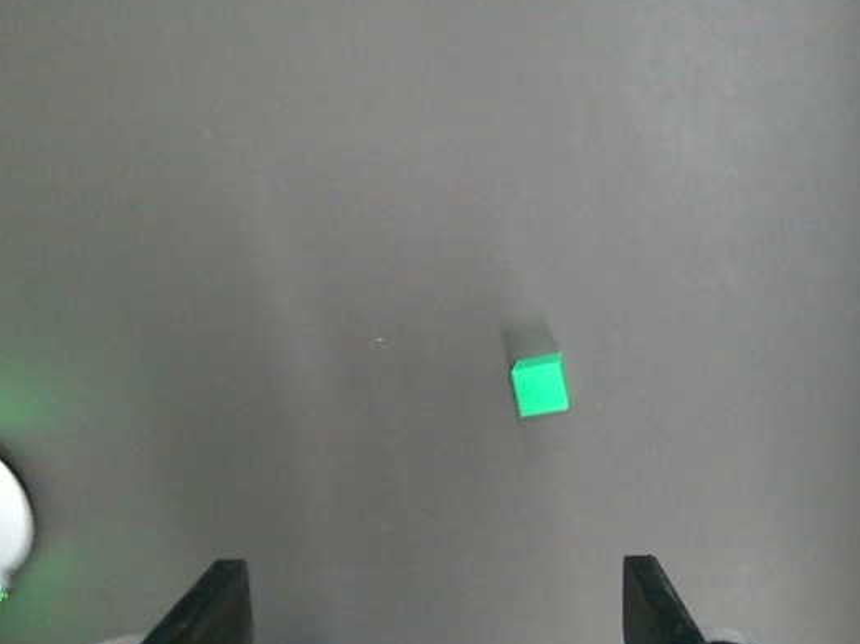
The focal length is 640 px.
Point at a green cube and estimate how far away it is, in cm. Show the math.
Location: (542, 392)
Opposite edges: (535, 357), (545, 413)
Size in pixels = sqrt((545 - 535)^2 + (413 - 357)^2) = 57 px
Real size ≈ 4.0 cm
Depth = focal length * real size / size in pixels = 640 * 4.0 / 57 = 44.9 cm
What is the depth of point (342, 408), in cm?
52.7
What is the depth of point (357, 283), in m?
0.502
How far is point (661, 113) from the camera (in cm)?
43.7
